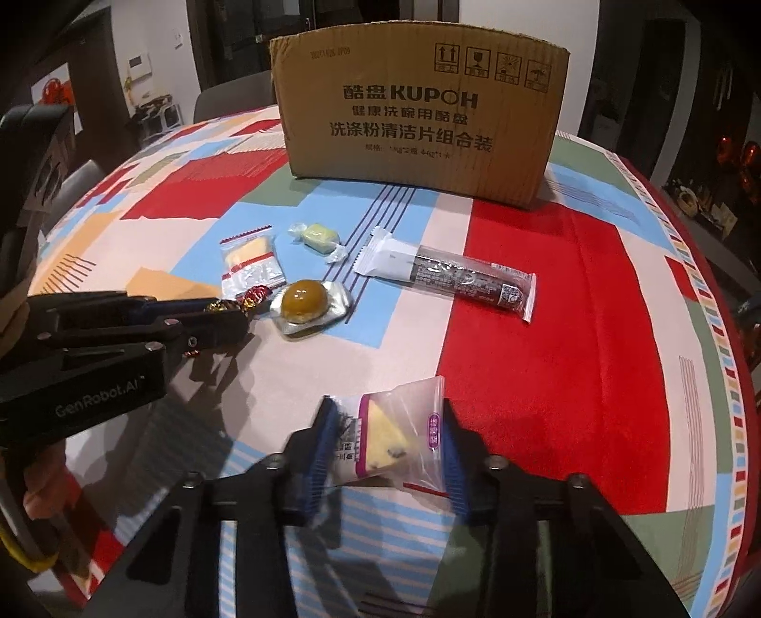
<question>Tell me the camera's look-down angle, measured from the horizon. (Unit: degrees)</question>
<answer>51°</answer>
